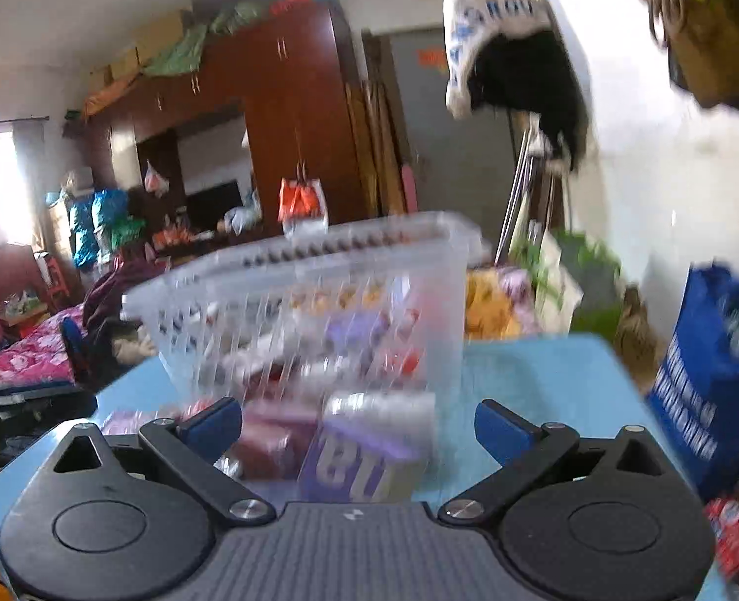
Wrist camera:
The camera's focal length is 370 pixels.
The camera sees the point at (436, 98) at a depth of 2.385 m.
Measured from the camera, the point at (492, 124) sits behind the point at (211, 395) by 2.111 m.
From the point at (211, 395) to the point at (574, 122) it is 1.344 m.
